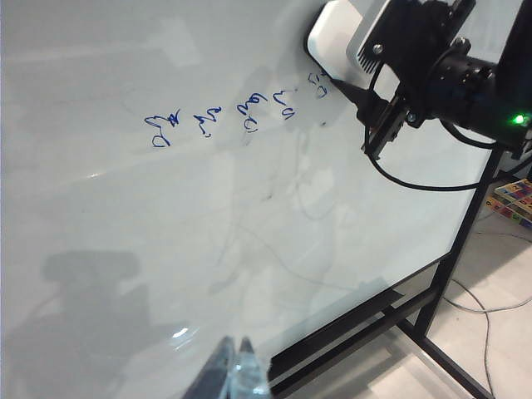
Project the fingertip-to-whiteboard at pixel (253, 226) vector onto the approach axis: how long is it? Roughly is fine. Write numbers in words. Fifteen inches.
